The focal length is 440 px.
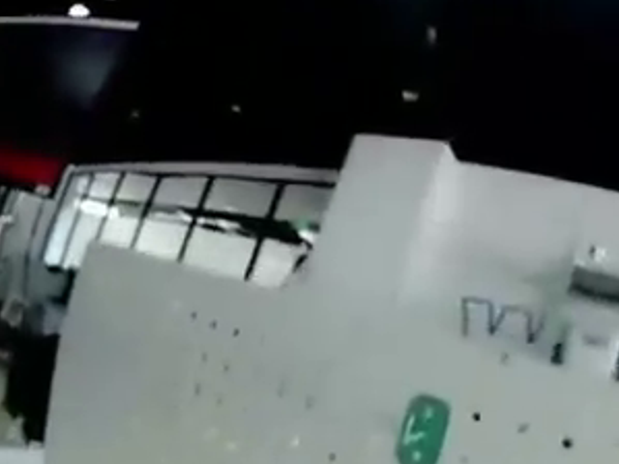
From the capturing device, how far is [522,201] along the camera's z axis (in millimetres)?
2661

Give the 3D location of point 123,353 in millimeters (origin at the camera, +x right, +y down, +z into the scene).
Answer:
(-183, 103, 383)

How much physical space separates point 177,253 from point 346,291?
8.971 ft

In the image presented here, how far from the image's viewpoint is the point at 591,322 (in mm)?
2129

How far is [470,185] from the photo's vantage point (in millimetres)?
2906

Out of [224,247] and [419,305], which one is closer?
[419,305]

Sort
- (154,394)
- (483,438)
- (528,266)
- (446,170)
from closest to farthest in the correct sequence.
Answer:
(483,438), (154,394), (528,266), (446,170)

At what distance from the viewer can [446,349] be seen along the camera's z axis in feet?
0.749

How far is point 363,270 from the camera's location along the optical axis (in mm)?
2819

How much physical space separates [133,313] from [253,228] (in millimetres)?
4065

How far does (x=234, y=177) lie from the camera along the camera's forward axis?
4791 mm

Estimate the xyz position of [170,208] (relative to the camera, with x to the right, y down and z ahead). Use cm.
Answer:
(-170.9, -34.4, 521.7)

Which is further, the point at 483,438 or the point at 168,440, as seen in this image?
the point at 168,440

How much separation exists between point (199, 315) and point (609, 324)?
2542 millimetres

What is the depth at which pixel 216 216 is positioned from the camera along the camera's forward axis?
4764 millimetres

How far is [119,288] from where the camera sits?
0.418 meters

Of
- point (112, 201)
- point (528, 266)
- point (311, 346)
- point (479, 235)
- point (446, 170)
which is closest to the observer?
point (311, 346)

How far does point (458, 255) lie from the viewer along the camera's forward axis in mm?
2742

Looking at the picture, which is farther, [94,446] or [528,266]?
[528,266]

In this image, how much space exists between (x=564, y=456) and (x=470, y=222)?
279.0cm

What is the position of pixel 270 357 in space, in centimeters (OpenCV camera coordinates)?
(-2.8, 8.3, 28.9)

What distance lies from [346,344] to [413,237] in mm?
2551

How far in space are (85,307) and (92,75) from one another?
0.473m
